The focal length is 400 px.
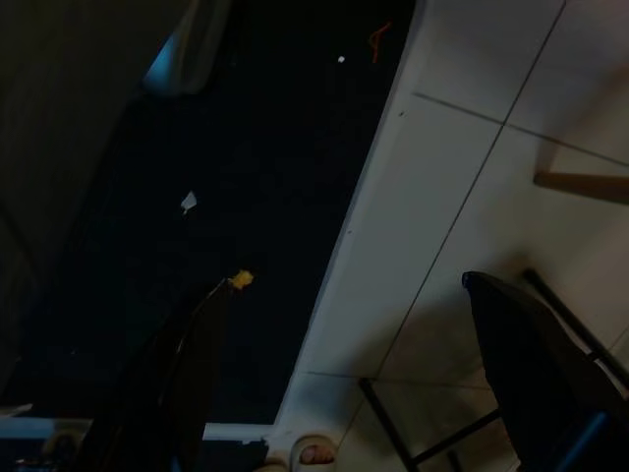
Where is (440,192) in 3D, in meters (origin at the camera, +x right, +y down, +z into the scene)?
(0.214, -0.067, 0.677)

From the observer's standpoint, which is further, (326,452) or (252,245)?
(326,452)

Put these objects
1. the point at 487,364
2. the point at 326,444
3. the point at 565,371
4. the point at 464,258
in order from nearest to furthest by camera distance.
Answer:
1. the point at 565,371
2. the point at 487,364
3. the point at 464,258
4. the point at 326,444

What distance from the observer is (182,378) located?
0.07 meters

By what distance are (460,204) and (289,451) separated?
0.69m

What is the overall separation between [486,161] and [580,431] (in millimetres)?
664

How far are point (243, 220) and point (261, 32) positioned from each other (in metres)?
0.26

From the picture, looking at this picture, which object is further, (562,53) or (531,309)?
(562,53)

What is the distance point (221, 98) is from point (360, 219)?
28.3cm

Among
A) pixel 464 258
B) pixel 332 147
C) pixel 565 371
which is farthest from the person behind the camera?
pixel 464 258

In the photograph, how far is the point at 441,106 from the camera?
60.6cm

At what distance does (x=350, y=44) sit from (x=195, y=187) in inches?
11.69

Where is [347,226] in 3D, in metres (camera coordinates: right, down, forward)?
(0.054, -0.008, 0.664)

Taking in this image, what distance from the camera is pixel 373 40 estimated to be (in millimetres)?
562

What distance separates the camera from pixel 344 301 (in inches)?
29.09

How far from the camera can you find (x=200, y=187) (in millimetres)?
571

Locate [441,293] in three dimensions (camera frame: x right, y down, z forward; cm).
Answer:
(24.7, 12.1, 77.5)

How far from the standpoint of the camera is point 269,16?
0.51m

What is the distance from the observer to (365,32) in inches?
21.70

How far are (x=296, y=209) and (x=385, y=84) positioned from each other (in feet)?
0.76

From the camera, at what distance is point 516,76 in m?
0.61

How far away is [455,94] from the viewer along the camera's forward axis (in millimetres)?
600

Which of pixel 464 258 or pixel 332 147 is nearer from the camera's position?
pixel 332 147
